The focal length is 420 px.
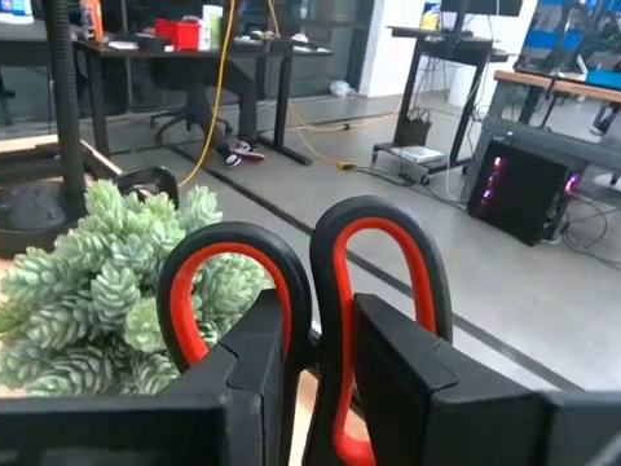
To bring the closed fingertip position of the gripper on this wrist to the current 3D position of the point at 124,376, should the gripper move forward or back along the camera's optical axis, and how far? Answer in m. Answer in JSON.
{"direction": "forward", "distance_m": 0.063}

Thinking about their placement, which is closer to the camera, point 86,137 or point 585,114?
point 585,114

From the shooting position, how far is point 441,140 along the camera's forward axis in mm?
3429

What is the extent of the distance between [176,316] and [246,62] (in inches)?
137.43

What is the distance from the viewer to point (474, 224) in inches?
100.05

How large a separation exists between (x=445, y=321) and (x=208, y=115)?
115.68 inches

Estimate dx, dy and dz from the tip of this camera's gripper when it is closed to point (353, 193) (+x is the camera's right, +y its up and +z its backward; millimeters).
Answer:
(272, 273, -2623)

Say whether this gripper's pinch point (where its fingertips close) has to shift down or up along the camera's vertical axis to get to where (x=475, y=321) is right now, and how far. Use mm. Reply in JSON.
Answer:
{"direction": "down", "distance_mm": 345}

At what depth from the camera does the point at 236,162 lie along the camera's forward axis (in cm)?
291.6

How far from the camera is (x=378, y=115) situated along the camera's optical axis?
4.56 m

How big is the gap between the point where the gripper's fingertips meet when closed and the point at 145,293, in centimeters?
10.1

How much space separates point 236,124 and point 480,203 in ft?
6.31

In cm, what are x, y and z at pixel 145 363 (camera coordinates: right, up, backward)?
(-7.0, -5.5, -17.2)

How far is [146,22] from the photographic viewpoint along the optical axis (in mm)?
2215

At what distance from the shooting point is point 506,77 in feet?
8.39

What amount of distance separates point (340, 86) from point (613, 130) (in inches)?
124.23

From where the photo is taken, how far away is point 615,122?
7.866 ft

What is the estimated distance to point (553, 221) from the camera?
7.745ft

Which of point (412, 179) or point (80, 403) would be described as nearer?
point (80, 403)

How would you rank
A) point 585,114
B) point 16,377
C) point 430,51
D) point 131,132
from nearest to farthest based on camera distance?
point 16,377, point 585,114, point 430,51, point 131,132

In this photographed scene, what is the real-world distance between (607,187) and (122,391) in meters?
2.89

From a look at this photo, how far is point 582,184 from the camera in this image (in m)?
2.43

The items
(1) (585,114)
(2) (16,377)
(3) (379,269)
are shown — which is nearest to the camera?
(2) (16,377)

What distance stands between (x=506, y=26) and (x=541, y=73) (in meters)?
0.66

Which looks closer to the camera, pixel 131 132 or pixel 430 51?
pixel 430 51

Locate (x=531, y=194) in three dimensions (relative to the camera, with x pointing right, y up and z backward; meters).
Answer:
(1.191, 0.207, -2.336)

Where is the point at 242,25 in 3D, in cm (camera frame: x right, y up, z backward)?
(-49.8, 151.1, -299.6)
